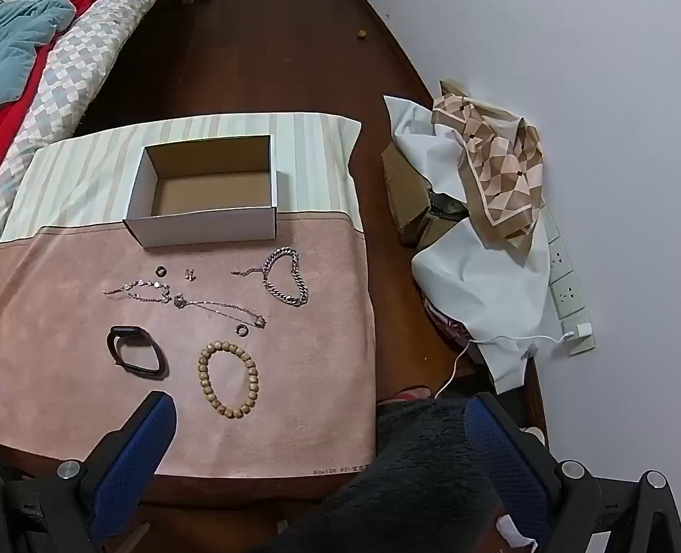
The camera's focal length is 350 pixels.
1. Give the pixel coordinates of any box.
(209,229)
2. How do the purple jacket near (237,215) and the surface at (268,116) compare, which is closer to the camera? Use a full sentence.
I'd need a view that shows the purple jacket, and this one doesn't.
